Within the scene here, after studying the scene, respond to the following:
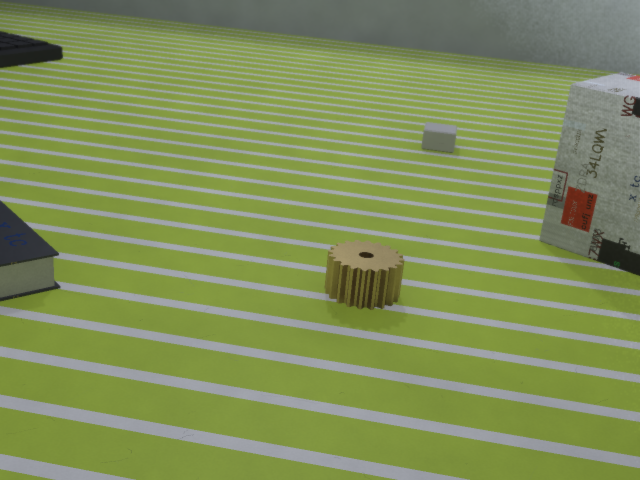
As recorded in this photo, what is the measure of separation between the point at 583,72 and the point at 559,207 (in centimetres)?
60.9

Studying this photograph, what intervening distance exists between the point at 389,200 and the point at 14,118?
290mm

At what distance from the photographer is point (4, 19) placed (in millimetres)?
992

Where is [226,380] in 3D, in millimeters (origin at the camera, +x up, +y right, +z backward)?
(-52, -35, -303)

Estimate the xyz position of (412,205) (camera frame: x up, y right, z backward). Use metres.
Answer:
(0.021, 0.056, -0.498)

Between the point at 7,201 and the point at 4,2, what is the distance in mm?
781

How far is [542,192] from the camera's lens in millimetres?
544

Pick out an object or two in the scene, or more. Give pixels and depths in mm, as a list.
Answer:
- block [439, 137]: 610 mm

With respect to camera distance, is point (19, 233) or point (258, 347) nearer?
point (258, 347)

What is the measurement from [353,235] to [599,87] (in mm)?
149

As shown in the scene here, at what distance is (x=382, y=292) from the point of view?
364 millimetres

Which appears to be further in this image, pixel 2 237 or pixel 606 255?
pixel 606 255

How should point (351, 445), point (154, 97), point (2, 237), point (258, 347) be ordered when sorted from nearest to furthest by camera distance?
1. point (351, 445)
2. point (258, 347)
3. point (2, 237)
4. point (154, 97)

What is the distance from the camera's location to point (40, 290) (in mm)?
354

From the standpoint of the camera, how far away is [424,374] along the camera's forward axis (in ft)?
1.046

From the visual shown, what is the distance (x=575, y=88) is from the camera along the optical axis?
42.5cm

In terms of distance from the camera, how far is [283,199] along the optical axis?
0.489 m

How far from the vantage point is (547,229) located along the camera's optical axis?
45.5 centimetres
